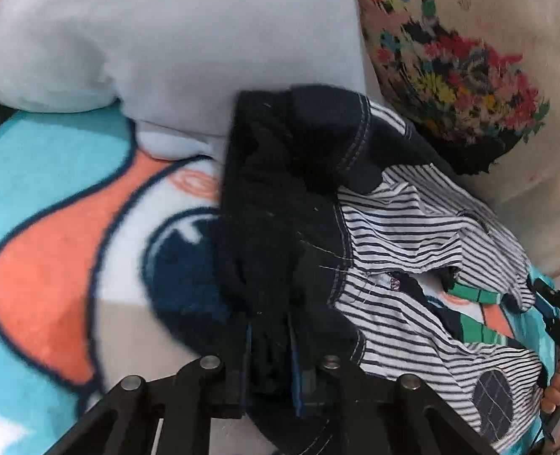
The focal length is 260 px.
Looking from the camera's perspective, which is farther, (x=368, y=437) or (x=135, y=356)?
(x=135, y=356)

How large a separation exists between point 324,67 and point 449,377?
0.766 ft

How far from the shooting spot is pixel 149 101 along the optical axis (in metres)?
0.141

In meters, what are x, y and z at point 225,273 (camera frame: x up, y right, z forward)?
(-0.022, -0.027, 0.122)

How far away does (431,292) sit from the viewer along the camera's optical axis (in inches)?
7.28

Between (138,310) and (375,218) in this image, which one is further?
(375,218)

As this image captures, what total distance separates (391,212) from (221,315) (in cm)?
13.8

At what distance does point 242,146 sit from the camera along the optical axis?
15.1 centimetres

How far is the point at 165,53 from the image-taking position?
11.2 cm

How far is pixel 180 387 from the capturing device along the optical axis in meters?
0.060

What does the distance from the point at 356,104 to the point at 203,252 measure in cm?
12.4

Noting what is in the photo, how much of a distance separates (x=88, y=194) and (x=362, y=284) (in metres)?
0.182

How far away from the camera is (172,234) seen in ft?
0.458

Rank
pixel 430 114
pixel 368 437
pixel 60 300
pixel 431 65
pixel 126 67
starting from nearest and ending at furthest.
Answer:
pixel 368 437, pixel 60 300, pixel 126 67, pixel 431 65, pixel 430 114

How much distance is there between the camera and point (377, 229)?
0.183 metres

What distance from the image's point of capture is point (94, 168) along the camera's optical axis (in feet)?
0.462

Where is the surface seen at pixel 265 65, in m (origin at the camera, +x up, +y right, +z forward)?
(0.097, -0.008, 0.132)

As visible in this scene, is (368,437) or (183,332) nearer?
(368,437)

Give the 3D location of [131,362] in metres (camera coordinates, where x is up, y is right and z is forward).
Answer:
(-0.063, -0.070, 0.095)

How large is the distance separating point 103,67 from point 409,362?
0.278 m

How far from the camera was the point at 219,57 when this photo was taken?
12.1cm

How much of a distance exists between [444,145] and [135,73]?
264mm

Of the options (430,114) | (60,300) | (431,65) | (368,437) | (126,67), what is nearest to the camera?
(368,437)
